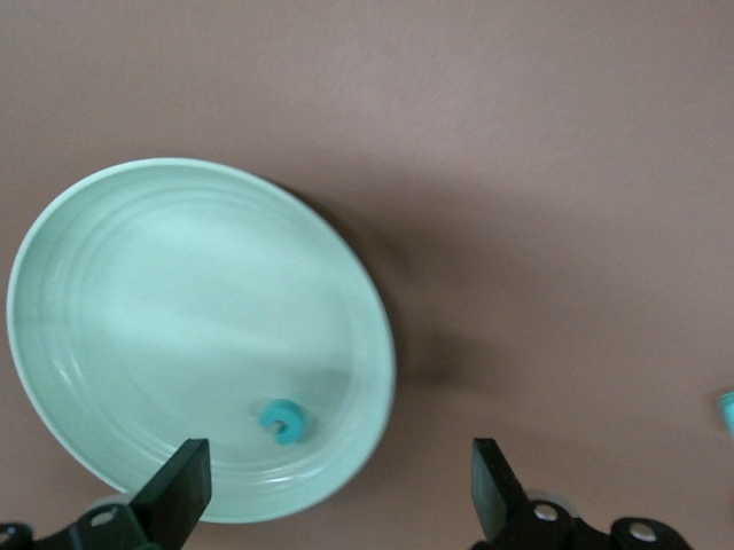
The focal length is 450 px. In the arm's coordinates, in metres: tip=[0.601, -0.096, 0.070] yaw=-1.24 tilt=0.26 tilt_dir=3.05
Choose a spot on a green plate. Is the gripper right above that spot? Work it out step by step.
Green plate: at (139, 229)
Spot straight below the gripper: (362, 365)
Offset right in the picture ≈ -0.111 m
Offset up in the picture ≈ 0.067 m
Picture right, in the arm's axes = (cos(yaw), sin(yaw)) = (cos(-1.24), sin(-1.24)) = (0.325, -0.946)
Picture up, in the arm's axes = (-sin(yaw), cos(yaw)) = (0.946, 0.325)
Move = offset right × picture right + offset up × picture up = -0.111 × (0.325, -0.946) + 0.067 × (0.946, 0.325) = (0.027, 0.127) m
Target = tip + move = (0.601, -0.096) + (0.027, 0.127) = (0.628, 0.031) m
Distance to move = √(0.027² + 0.127²) = 0.130 m
Lined up (within 0.02 m)? 0.130 ≥ 0.02, so no
